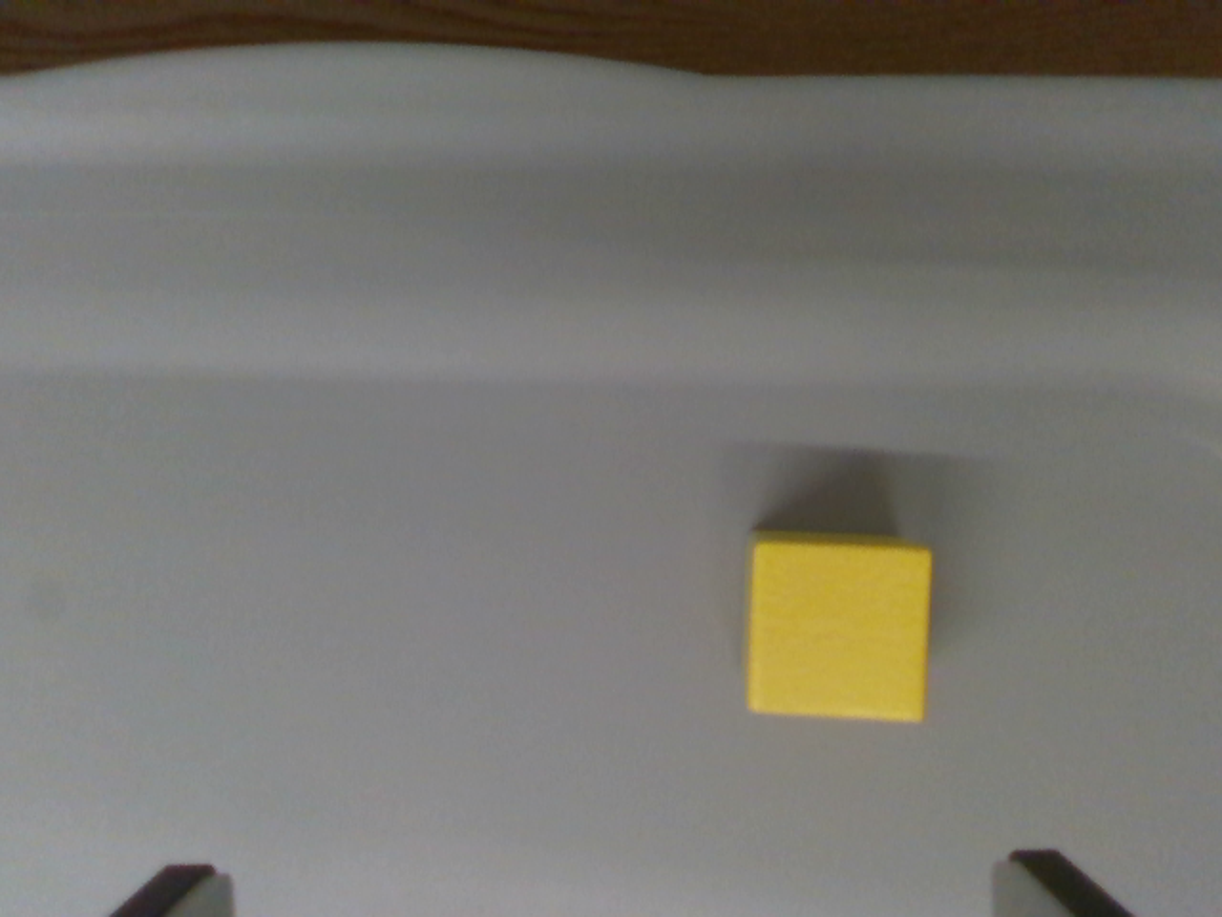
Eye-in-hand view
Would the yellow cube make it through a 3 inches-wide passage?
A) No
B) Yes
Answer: B
